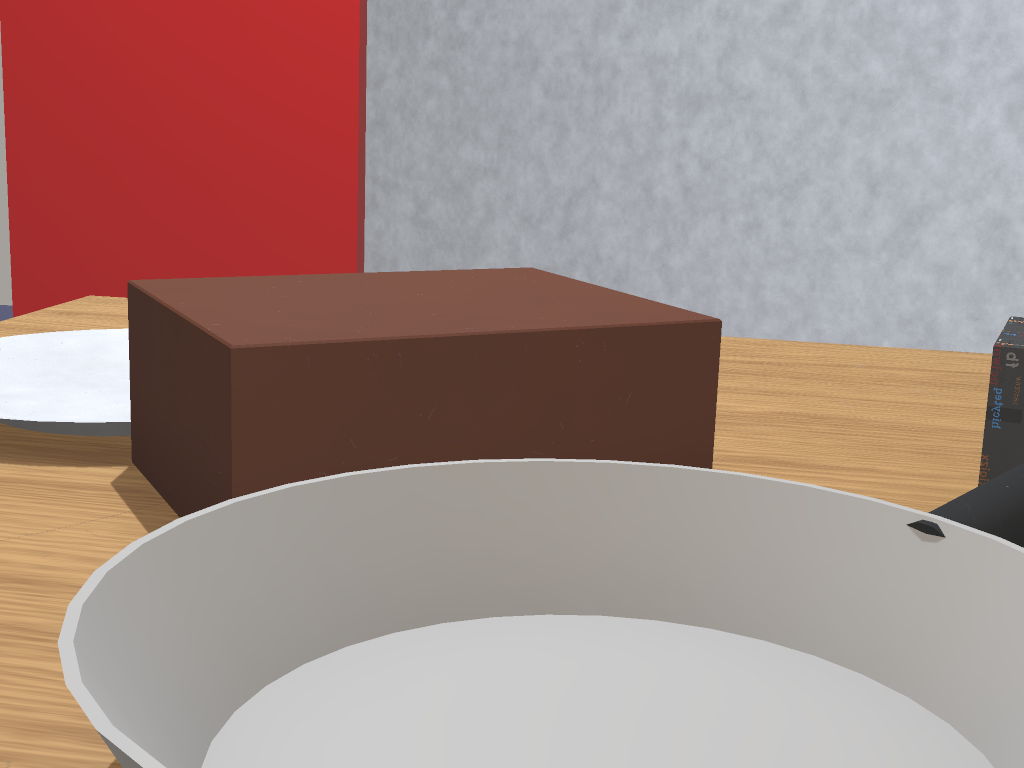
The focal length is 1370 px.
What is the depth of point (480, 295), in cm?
54.4
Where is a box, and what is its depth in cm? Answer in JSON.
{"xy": [406, 376], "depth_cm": 45.3}
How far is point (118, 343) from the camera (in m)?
0.757
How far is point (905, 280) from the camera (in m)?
3.283
